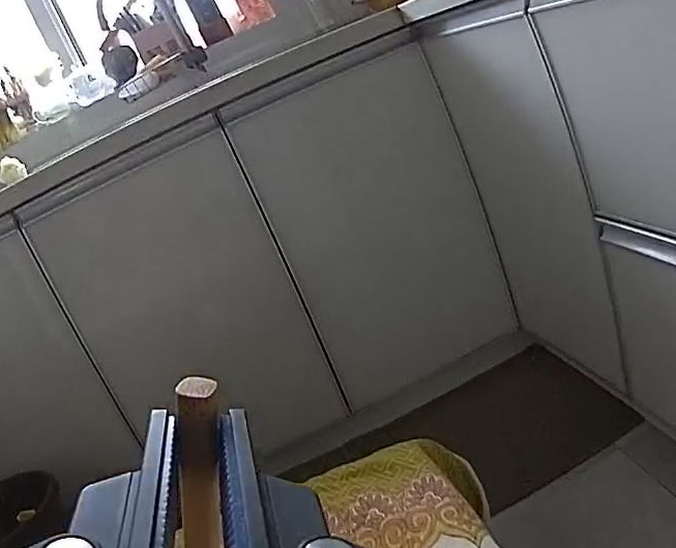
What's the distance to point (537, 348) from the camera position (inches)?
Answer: Around 53.9 inches
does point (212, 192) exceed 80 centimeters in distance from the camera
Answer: Yes
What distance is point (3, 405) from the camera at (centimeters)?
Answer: Around 108.6 centimeters
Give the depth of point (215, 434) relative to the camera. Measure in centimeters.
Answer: Around 11.9 centimeters
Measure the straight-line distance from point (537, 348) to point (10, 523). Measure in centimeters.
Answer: Around 115.4 centimeters
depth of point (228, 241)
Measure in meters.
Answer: Around 1.127 meters
